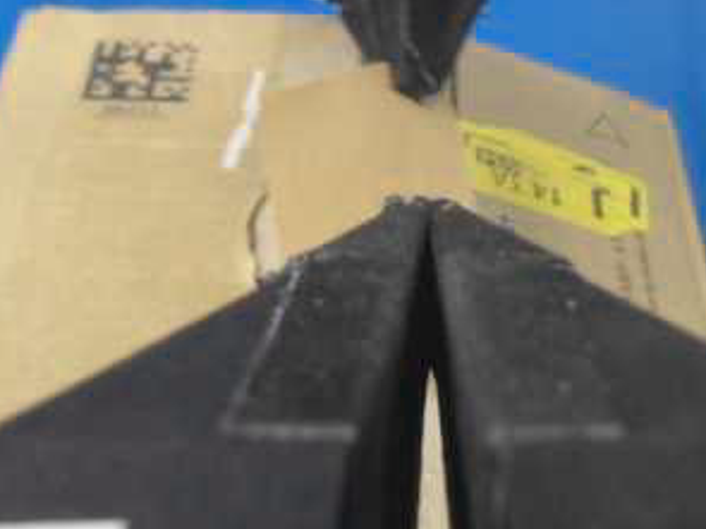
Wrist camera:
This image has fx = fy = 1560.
Question: How far does the camera sit from point (621,46)? [cm] Number only.
Answer: 73.3

Question: How far off is point (250,108) from point (515,302)? [cm] Number only.
Answer: 32.7

Question: Is it point (250,108) or point (278,369) that's farther from the camera?
Answer: point (250,108)

Question: Along the viewing direction, how far away is point (178,187)? [cm] Number only.
Answer: 41.7

Question: Work out how far point (551,506) is from the camera's viewpoint. [cm] Number only.
Answer: 8.6

Question: At what distance from the camera does point (515,302) appear? [cm] Number only.
Answer: 12.4

Question: Along the viewing direction, how far away is point (283,501)? [cm] Number only.
Answer: 8.7

